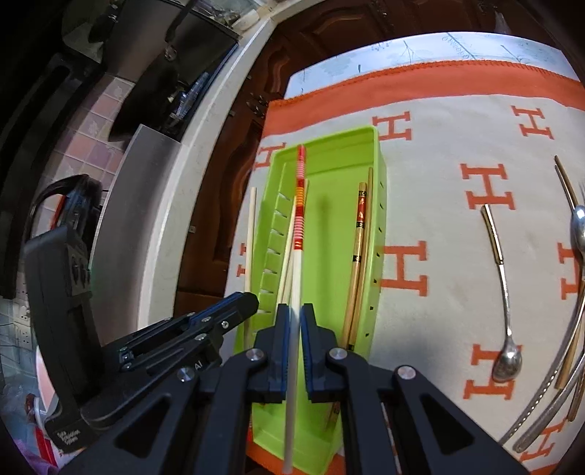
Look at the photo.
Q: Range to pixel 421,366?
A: about 5.3in
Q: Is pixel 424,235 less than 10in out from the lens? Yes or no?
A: yes
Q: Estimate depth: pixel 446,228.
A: about 5.9in
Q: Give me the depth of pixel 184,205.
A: about 11.4in
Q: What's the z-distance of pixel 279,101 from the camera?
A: about 12.4in
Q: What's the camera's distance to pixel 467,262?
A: about 5.2in
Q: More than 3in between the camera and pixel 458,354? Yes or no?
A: yes
